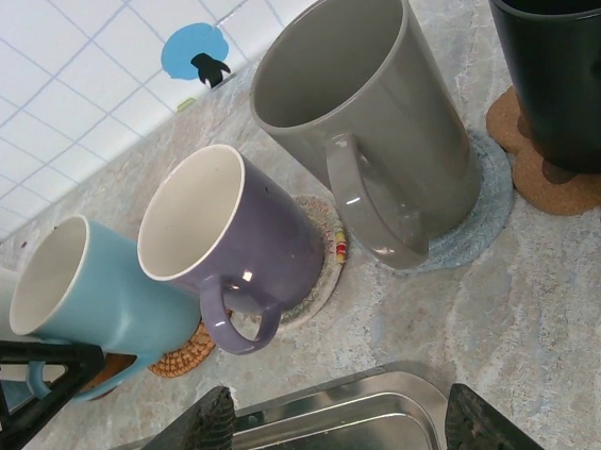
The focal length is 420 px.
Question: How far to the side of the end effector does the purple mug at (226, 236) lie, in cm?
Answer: Around 5.6cm to the left.

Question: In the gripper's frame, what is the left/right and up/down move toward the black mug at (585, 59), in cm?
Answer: Shift 8.8cm to the right and 7.2cm up.

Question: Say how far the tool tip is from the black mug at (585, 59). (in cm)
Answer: About 14.8cm.

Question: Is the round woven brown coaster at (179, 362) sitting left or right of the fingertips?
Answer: My answer: left.

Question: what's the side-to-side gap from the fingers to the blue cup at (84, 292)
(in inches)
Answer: Around 5.9in to the left.

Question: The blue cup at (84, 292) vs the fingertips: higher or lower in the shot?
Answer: The blue cup at (84, 292) is higher in the shot.

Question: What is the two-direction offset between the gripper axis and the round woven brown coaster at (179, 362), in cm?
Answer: Go 12.2cm to the left and 14.3cm down.

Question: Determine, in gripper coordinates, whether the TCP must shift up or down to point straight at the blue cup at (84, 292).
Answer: You'd move down.

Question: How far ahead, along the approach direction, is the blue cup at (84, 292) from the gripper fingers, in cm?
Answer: The blue cup at (84, 292) is 13.9cm ahead.

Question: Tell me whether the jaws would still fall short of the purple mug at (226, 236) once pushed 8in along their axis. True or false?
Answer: false

